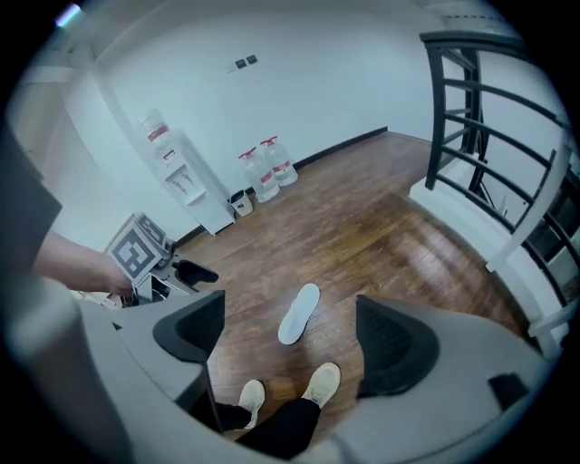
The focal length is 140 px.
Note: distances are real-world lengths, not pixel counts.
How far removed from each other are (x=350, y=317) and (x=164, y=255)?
71.5cm

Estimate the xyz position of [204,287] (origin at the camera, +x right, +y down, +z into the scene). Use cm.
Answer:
(-69.7, 48.5, 99.0)

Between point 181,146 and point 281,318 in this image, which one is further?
point 181,146

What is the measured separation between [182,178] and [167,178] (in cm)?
15.2

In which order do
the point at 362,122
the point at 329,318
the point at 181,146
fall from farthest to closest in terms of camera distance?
1. the point at 362,122
2. the point at 181,146
3. the point at 329,318

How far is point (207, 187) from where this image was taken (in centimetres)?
117.9

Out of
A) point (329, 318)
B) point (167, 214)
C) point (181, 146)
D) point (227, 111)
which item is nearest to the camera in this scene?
point (329, 318)

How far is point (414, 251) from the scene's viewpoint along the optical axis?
591 mm

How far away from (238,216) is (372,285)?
1457 mm

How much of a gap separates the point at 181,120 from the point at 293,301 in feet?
6.607

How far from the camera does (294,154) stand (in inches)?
66.09

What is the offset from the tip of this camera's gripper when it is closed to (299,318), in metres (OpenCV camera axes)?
(0.067, 0.396, 0.511)

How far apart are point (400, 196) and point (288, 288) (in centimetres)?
105.8

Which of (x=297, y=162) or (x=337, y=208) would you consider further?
(x=297, y=162)

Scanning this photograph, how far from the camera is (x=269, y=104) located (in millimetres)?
1235

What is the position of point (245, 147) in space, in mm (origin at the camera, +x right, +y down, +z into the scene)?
(-508, -987, 1448)

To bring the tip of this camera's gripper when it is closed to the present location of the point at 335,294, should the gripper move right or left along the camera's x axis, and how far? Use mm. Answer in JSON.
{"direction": "right", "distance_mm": 253}

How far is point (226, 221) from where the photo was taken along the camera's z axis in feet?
4.726

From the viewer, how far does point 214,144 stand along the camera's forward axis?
131.1 cm

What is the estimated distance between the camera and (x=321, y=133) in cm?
160.2

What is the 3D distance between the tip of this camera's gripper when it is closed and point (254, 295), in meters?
0.810

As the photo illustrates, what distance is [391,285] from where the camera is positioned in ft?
1.809

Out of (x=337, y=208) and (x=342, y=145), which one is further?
(x=342, y=145)

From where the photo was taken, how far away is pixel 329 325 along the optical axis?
550 mm

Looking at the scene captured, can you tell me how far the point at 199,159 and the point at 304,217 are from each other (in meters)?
1.412

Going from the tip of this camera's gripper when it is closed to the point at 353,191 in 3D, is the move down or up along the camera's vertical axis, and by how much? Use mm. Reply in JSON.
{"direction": "up", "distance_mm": 384}

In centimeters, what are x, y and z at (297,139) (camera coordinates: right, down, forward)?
(12.9, -117.2, 157.1)
